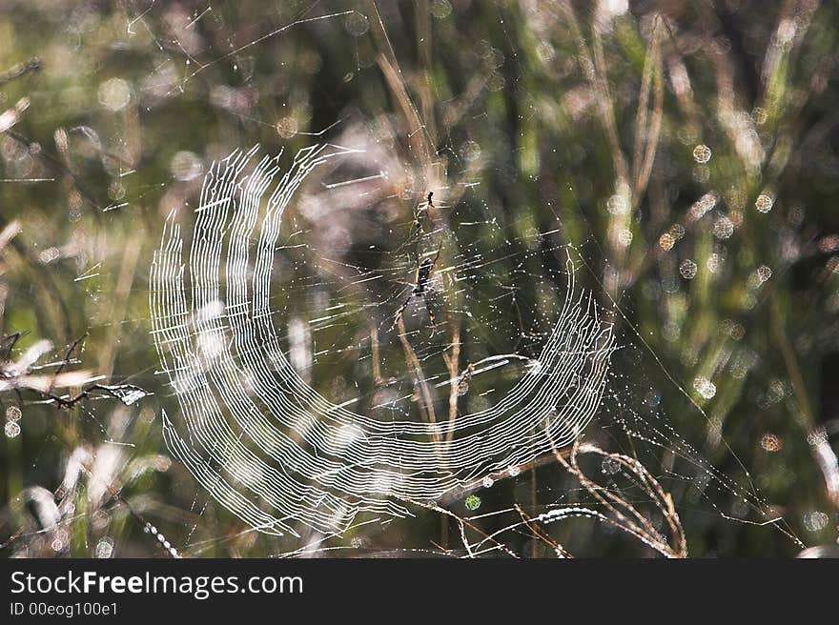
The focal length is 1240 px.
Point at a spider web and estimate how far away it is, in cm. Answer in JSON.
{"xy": [318, 431], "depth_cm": 67.2}
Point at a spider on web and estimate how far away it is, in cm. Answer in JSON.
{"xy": [420, 289], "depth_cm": 67.3}
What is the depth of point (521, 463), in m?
0.654
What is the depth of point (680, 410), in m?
0.657
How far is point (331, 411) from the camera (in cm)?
67.3
